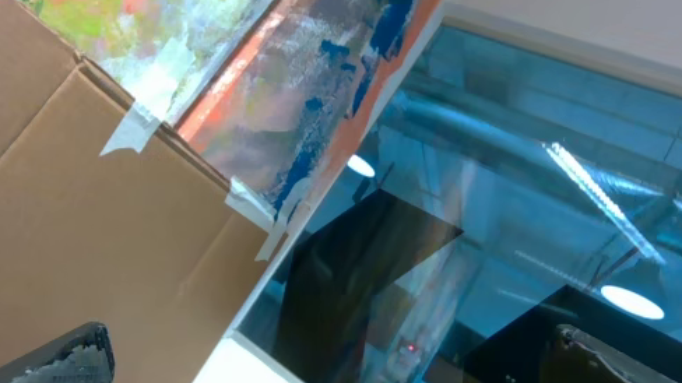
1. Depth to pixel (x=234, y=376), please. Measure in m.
~0.907 metres
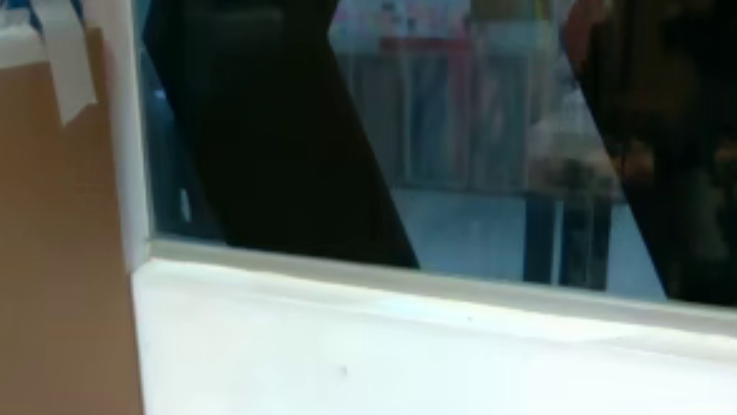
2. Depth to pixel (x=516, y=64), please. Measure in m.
~0.689 metres
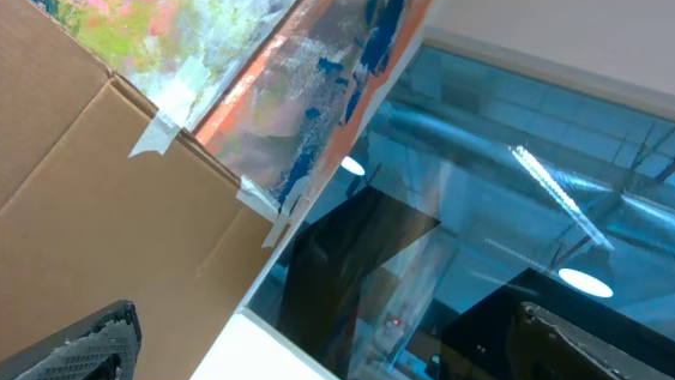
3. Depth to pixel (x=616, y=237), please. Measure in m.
~0.863 metres
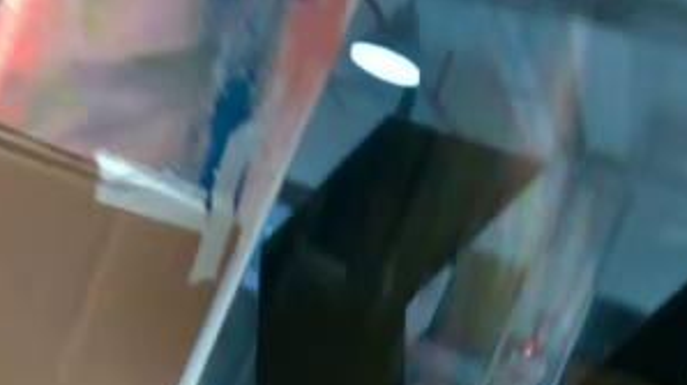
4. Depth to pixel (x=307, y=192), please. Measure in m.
~0.959 metres
